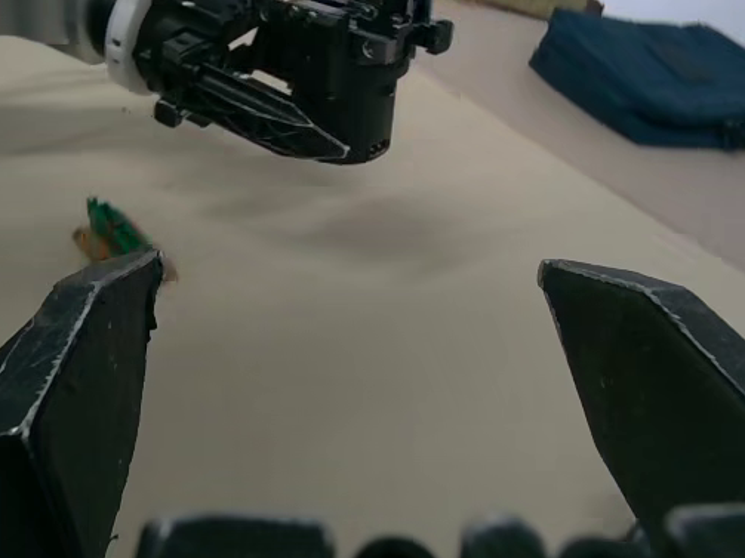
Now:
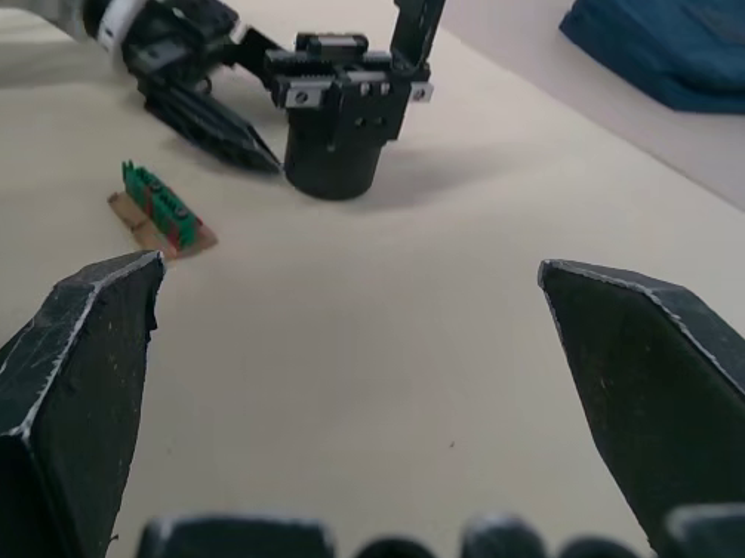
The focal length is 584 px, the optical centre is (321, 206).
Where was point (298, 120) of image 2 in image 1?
moved
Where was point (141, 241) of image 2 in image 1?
hidden
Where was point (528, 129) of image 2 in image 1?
[492, 164]
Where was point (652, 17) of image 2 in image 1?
[615, 54]
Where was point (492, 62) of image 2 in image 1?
[461, 99]
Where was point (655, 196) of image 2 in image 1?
[613, 229]
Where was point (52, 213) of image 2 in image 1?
[18, 251]
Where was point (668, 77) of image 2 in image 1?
[631, 113]
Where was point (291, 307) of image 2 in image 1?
[249, 342]
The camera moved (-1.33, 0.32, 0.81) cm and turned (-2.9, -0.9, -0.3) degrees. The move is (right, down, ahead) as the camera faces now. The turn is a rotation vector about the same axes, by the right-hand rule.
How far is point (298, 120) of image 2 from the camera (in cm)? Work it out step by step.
Match in image 1: it moved, so can't triangulate
Depth by eye ≈ 26.6 cm
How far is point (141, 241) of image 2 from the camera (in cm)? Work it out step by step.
Match in image 1: hidden, so can't triangulate
Depth by eye ≈ 23.9 cm
